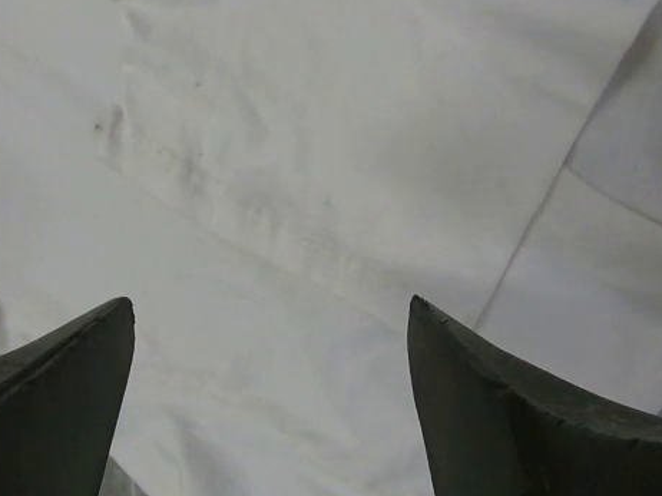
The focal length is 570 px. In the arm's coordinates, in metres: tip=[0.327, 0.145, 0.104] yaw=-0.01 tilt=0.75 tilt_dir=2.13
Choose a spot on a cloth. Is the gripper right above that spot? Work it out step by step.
Cloth: pixel (268, 430)
Spot straight below the gripper: (378, 236)
Error right in the picture ~ -0.052 m
Error up in the picture ~ -0.105 m
Picture right, in the arm's axes = (cos(yaw), sin(yaw)) = (cos(-0.01), sin(-0.01)) = (1.000, -0.010)
Picture up, in the arm's axes = (-sin(yaw), cos(yaw)) = (0.010, 1.000)
Move = error right * picture right + error up * picture up = -0.052 * (1.000, -0.010) + (-0.105) * (0.010, 1.000) = (-0.053, -0.104) m
Target = tip + move = (0.327, 0.145) + (-0.053, -0.104) = (0.274, 0.041) m
Distance to move = sqrt((-0.053)**2 + (-0.104)**2) = 0.117 m
Lined up (within 0.02 m)? 0.117 >= 0.02, so no
